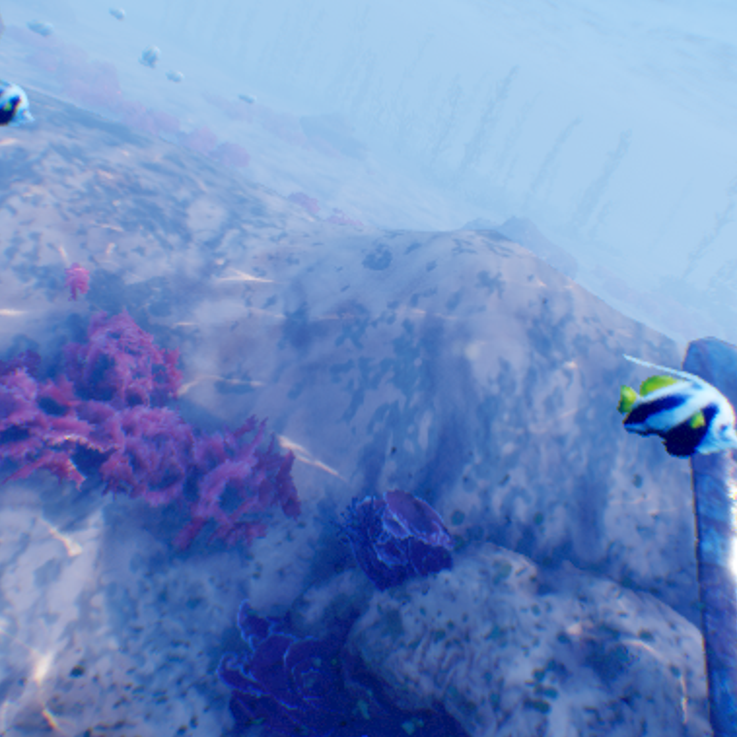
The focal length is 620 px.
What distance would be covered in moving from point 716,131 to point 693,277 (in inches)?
603

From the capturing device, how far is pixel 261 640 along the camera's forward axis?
6148mm

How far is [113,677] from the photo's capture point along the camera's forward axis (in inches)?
226

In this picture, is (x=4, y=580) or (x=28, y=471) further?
(x=28, y=471)

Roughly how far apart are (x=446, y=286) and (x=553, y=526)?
329cm

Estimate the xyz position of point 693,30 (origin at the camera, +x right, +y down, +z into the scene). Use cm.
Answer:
(1593, -1660, 2807)

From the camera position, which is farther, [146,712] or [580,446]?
[580,446]

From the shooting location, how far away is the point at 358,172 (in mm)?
29985

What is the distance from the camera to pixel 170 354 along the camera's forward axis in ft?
25.4

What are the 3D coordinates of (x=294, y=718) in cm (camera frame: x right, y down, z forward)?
(-60, 288, 568)

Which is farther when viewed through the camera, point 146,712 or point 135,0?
point 135,0

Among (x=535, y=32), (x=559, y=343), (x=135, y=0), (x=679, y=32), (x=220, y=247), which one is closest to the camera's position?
(x=559, y=343)

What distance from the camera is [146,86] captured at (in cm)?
2656

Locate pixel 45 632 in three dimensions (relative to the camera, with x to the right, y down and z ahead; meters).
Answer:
(-2.74, 2.20, 5.74)

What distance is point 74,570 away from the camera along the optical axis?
6134 millimetres

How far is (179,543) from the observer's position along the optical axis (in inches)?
259

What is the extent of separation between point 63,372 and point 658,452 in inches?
283

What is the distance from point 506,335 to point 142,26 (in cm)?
5189

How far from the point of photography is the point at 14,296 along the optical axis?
7.35 m

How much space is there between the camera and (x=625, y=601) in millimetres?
6923

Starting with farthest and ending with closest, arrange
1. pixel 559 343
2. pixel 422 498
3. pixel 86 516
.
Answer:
pixel 559 343 > pixel 422 498 > pixel 86 516

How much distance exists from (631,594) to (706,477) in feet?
7.23

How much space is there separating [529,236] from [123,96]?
16.2 metres
